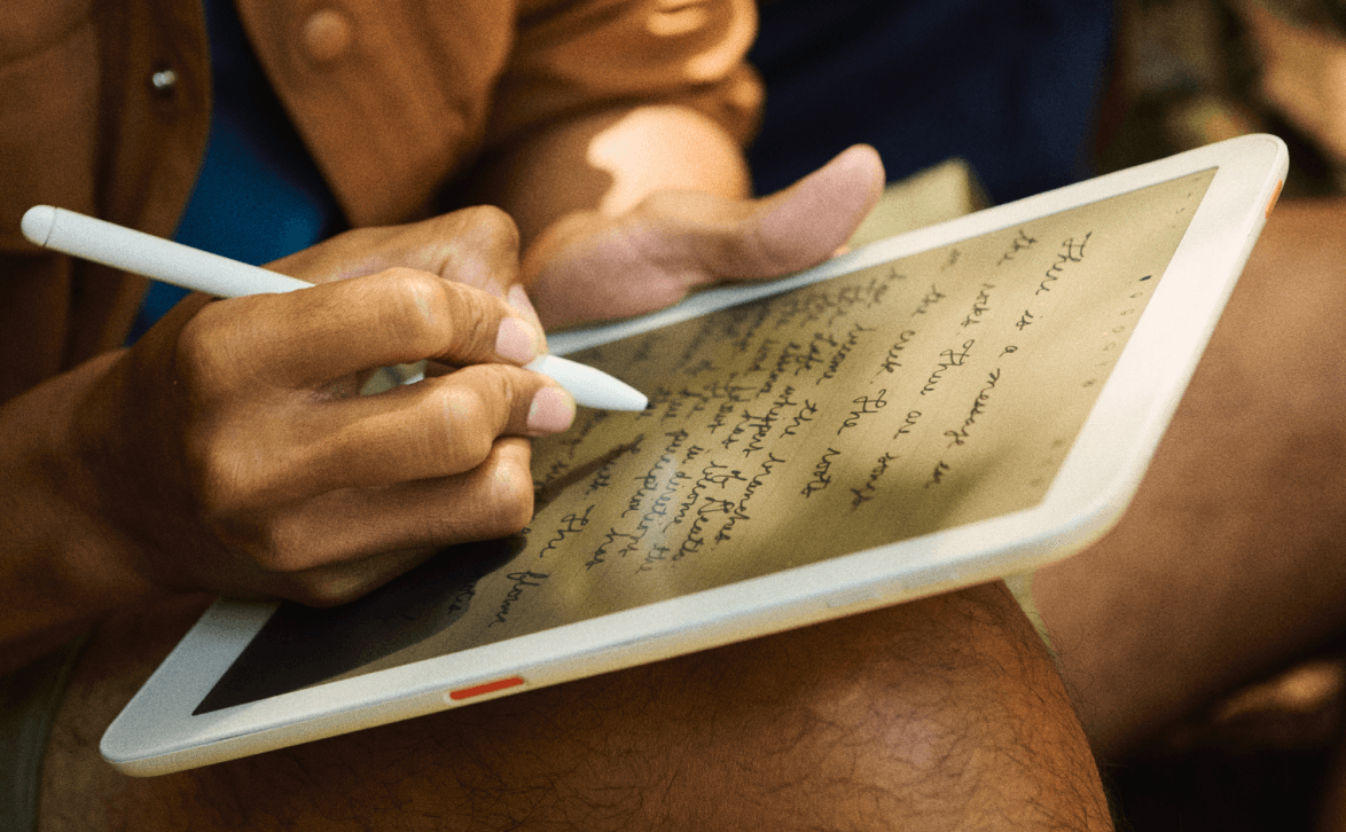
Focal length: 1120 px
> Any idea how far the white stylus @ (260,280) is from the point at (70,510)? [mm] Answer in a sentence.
From the white stylus @ (260,280) to the point at (70,510) it is 87 millimeters.
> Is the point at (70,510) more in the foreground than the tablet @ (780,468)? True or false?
False
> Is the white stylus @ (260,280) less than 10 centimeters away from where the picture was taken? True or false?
False
